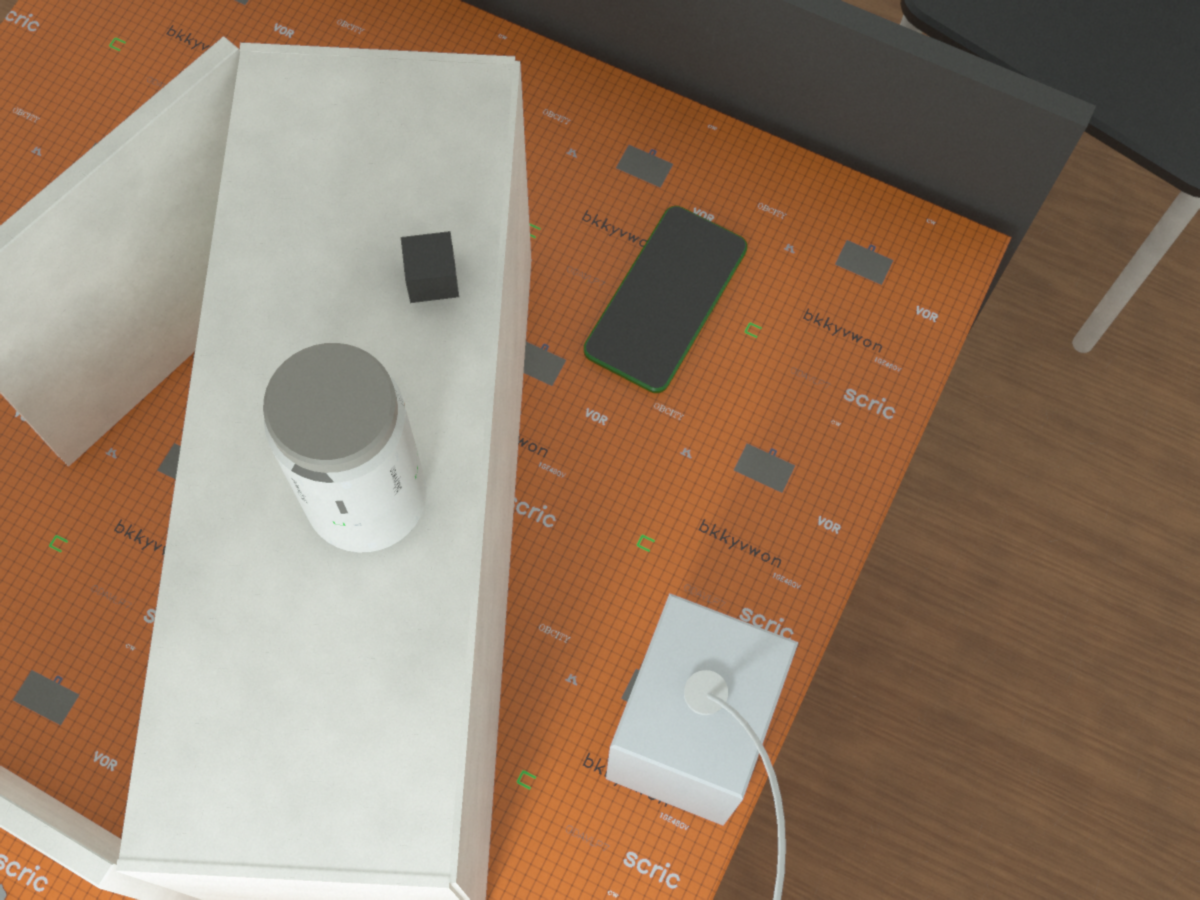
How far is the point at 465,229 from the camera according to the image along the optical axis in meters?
0.97

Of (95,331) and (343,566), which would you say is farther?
(95,331)

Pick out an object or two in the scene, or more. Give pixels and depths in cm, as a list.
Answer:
- phone (665,299): 125.2 cm
- block (429,267): 92.3 cm

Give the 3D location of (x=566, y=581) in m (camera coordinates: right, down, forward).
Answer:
(-0.025, 0.099, 1.180)

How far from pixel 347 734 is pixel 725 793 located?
26.3 centimetres

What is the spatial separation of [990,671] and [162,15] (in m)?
1.28

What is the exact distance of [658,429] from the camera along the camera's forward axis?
122.3 cm

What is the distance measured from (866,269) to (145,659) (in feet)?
2.10

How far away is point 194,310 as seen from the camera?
46.95 inches

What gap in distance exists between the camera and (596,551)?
1.19 metres

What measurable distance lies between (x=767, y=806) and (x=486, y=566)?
1.11m

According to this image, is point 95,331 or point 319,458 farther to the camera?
point 95,331

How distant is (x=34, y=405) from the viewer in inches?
43.48

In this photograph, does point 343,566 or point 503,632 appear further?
point 503,632

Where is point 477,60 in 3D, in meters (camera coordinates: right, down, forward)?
(-0.079, -0.250, 1.007)

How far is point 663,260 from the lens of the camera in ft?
4.15

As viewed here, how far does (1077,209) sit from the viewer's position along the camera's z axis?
2.24 m

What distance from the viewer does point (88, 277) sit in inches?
41.34
